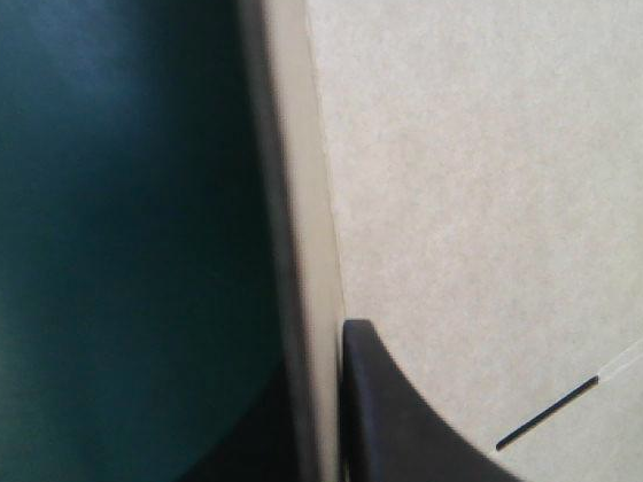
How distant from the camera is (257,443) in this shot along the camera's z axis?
0.248 feet

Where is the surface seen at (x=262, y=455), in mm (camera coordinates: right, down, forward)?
(-7, 27, 73)

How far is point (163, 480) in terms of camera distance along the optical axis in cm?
20.3

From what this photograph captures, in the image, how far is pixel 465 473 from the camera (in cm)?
6.7

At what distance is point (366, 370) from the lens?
9.4 cm

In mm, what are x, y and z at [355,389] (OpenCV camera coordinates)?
(5, 23, 90)

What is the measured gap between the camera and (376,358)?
99mm

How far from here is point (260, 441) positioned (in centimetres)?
7.6

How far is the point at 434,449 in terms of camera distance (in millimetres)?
73

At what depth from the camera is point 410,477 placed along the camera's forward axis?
0.066 meters

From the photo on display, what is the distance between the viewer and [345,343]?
0.106 metres

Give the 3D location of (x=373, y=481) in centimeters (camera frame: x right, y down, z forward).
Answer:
(0.6, 2.7, 6.6)
